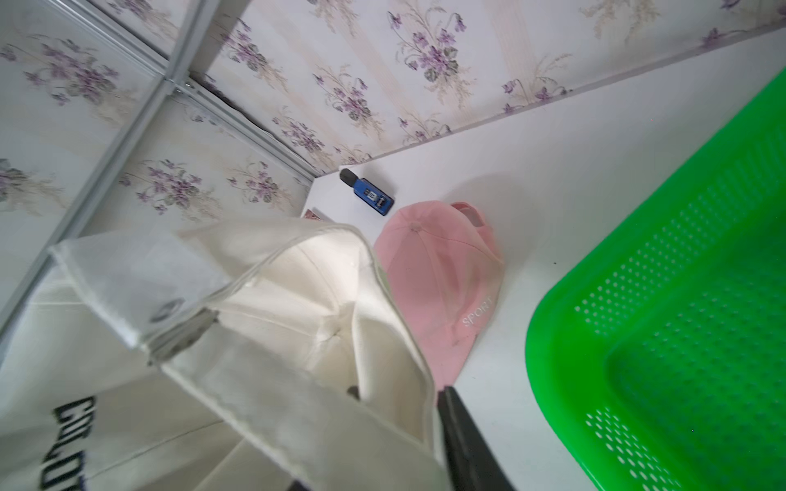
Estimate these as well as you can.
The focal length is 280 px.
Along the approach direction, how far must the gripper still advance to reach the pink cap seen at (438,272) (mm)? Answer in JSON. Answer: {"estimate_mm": 205}
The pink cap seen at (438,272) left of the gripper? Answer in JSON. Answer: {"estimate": false}
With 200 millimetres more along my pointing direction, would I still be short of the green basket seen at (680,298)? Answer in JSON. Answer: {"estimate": false}
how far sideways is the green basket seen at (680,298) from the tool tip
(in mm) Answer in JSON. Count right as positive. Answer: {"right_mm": 244}
